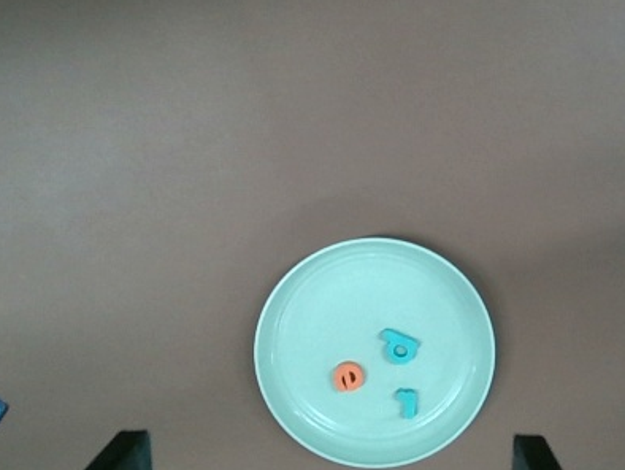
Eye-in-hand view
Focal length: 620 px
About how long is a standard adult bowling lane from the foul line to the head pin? About 60 feet (18 metres)
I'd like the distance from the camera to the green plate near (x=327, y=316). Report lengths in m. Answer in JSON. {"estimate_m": 0.525}
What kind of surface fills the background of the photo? It is a plain, smooth, grey-brown surface.
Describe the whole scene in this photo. A round, pale turquoise plate sits on a plain grey-brown surface, holding one orange and two blue small pieces that look like letters or numbers. Two dark gripper tips show at the bottom edge, and a bit of something blue is just visible at the left edge.
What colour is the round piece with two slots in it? Orange
